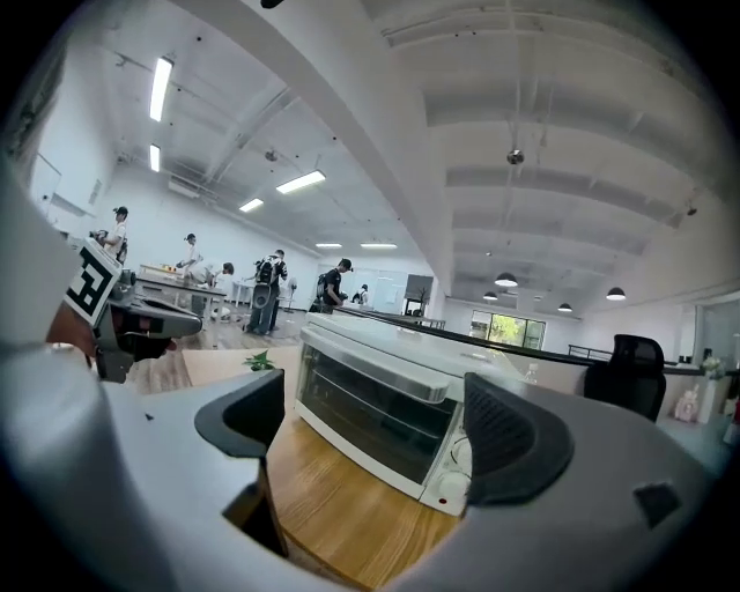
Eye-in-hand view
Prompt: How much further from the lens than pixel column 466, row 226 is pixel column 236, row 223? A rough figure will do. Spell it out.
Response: Sixty-three centimetres.

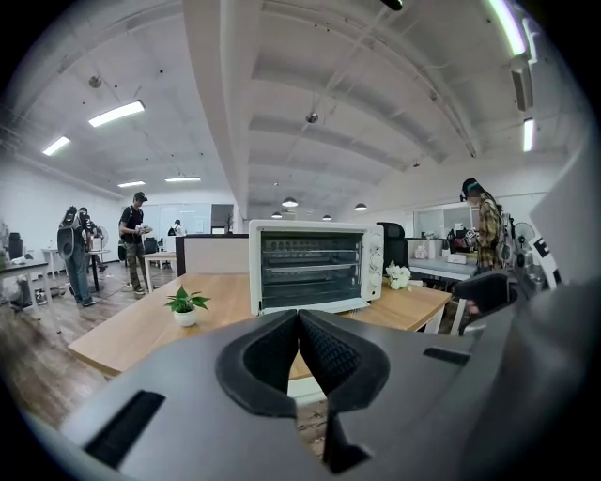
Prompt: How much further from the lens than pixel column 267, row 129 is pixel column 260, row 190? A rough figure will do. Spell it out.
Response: Two hundred eighty-five centimetres.

